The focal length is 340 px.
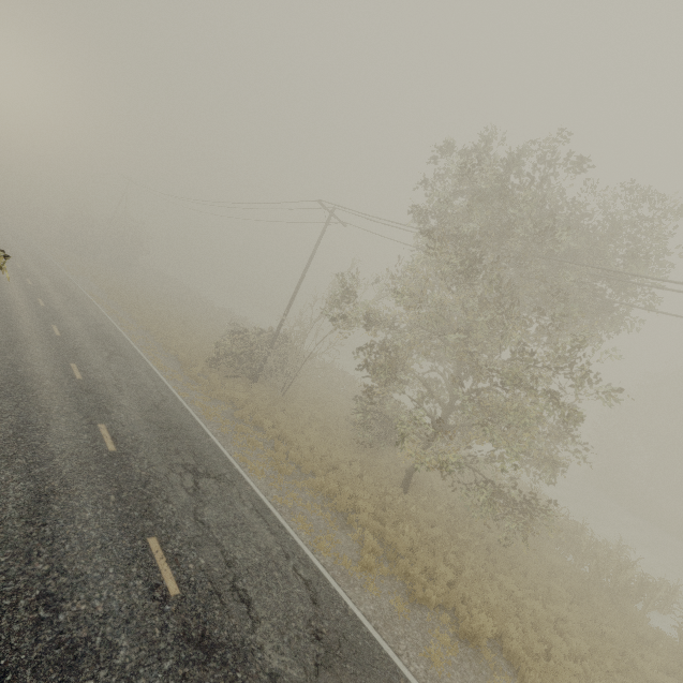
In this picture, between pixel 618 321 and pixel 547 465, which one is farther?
pixel 547 465

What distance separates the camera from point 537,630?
32.8 ft

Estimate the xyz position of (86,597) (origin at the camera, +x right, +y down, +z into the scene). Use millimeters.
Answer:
(-4346, 4371, 5825)

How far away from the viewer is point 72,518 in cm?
717

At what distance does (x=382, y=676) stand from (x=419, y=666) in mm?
1290

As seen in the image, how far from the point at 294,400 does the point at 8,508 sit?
48.4 ft

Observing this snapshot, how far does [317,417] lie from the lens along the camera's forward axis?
764 inches

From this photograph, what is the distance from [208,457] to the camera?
11553 mm

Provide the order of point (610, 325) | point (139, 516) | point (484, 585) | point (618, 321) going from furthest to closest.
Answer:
point (610, 325), point (618, 321), point (484, 585), point (139, 516)

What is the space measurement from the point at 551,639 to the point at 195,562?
403 inches

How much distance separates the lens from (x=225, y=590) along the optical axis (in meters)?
7.01

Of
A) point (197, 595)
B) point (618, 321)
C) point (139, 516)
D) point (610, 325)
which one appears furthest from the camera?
point (610, 325)

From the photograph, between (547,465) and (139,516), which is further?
(547,465)

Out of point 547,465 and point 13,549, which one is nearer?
point 13,549

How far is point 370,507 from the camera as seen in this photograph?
12001 millimetres

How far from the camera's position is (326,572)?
879 cm

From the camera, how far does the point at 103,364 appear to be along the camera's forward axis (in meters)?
15.2

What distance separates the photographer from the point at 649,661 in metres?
10.7

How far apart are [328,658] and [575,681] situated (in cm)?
641

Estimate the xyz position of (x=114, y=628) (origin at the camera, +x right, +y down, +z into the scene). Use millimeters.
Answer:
(-3688, 4668, 5548)

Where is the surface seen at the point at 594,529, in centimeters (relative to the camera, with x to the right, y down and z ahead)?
(1738, 1291, 2355)
